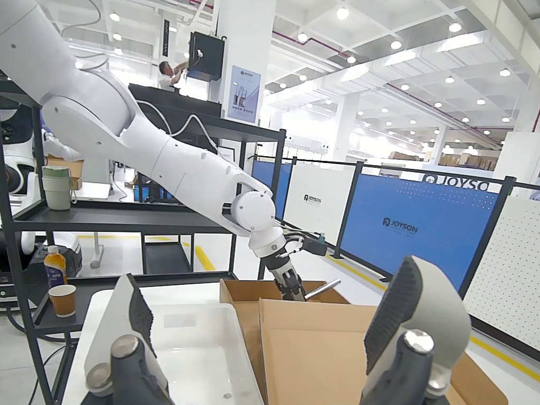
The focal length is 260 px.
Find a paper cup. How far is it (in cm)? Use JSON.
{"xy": [63, 296], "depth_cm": 81.4}
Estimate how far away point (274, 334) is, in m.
0.41
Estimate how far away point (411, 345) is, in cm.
7.1
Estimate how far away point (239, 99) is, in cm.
233.0
